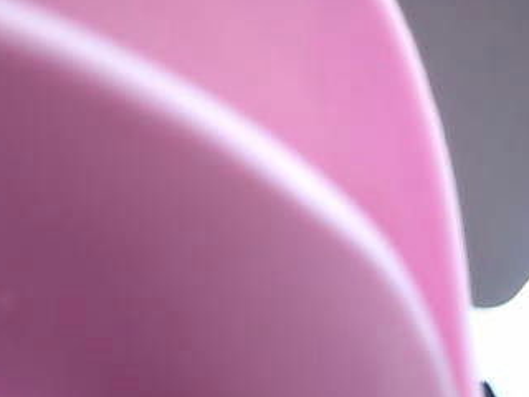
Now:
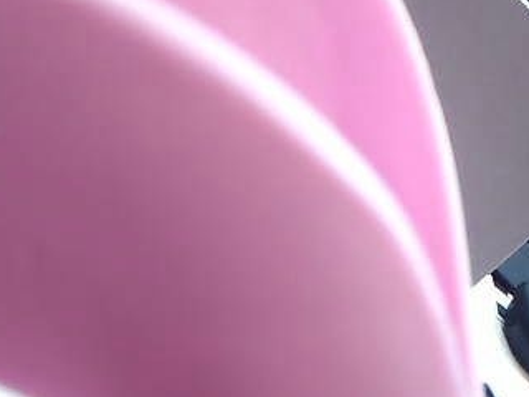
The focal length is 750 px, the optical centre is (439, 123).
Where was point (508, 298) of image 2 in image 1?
out of view
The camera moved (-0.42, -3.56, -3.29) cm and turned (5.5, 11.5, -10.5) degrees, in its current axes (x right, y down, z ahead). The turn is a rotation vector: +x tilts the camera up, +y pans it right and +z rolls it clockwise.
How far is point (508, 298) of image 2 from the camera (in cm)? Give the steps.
Same point in image 1: out of view, so can't triangulate
Depth ≈ 109.0 cm
